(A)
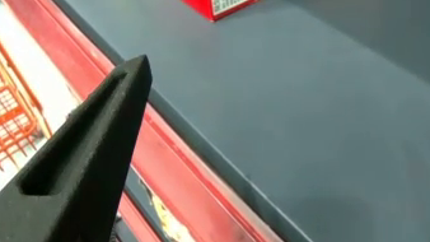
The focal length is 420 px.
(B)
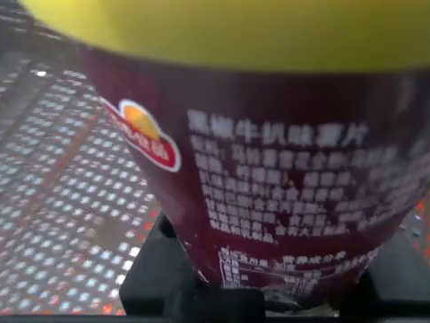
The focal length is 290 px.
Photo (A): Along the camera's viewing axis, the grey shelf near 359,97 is 22 cm out.
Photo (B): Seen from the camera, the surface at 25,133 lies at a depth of 29 cm.
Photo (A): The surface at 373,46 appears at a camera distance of 24 cm.
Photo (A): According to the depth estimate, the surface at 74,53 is 31 cm from the camera.
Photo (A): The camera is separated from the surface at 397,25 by 25 cm.
